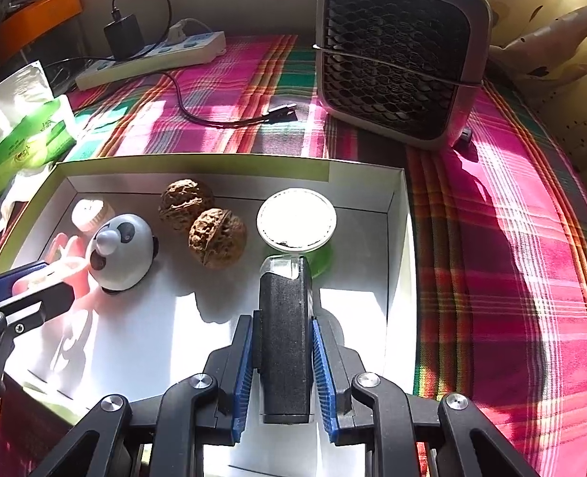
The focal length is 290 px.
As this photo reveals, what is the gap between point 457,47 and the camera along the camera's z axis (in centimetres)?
12.4

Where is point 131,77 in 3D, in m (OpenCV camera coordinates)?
(-0.233, -0.240, 0.336)

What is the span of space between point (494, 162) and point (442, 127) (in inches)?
3.06

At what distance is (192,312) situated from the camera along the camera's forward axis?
0.449ft

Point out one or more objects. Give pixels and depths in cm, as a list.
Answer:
- green-based white disc [296, 221]: 12.6 cm
- small grey fan heater [397, 49]: 14.8 cm
- white box tray [400, 236]: 13.0 cm
- panda-faced gadget [122, 250]: 13.9 cm

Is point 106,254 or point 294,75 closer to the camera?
point 106,254

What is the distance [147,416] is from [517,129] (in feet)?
1.228

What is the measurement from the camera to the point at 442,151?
8.00 inches

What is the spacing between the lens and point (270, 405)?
90mm

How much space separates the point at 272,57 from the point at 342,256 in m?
0.296

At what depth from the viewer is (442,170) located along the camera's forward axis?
19.0 cm

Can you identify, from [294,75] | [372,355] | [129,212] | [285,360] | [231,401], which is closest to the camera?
[231,401]

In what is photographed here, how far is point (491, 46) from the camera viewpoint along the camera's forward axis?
0.273 metres

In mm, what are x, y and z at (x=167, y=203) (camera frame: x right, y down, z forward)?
(-66, -19, 144)

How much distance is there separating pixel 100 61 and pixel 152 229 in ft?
1.442

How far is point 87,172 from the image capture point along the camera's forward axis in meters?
0.172

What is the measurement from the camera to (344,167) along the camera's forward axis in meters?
0.146

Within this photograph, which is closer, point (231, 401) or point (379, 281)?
point (231, 401)
